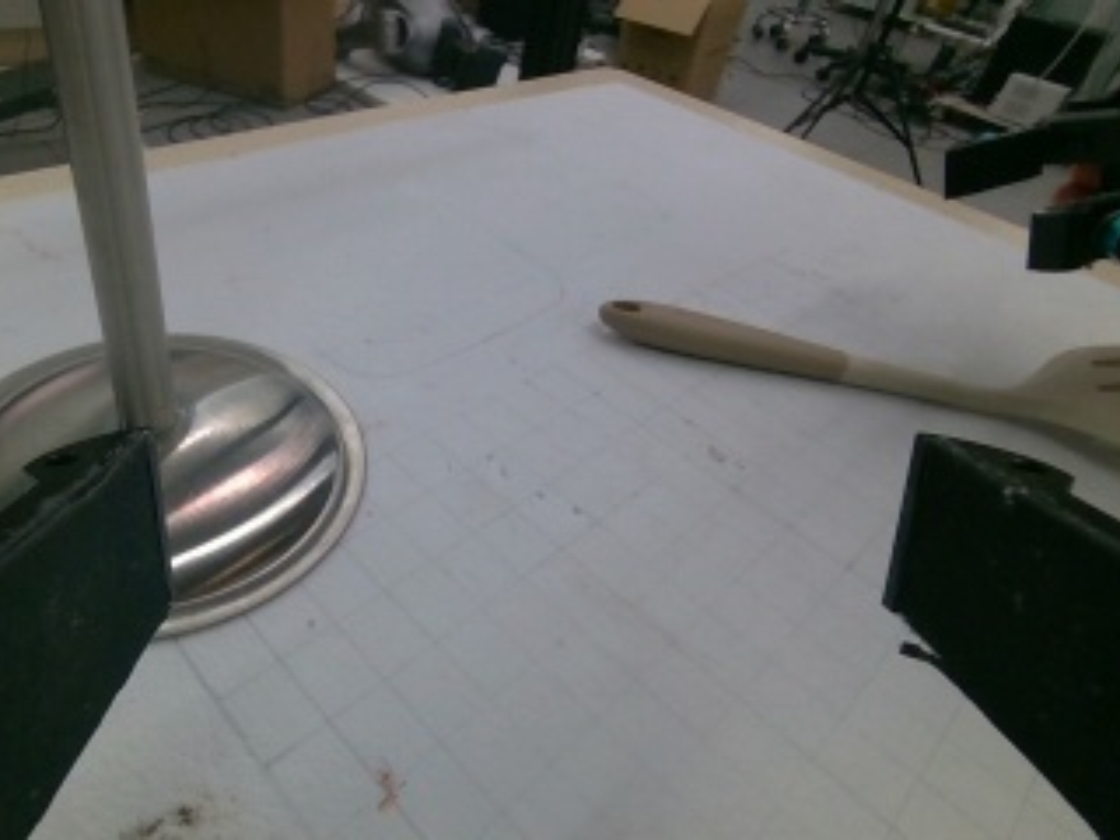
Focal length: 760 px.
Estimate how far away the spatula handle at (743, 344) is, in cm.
36.2
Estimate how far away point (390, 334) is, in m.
0.35
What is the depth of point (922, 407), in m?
0.36
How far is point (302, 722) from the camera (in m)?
0.20
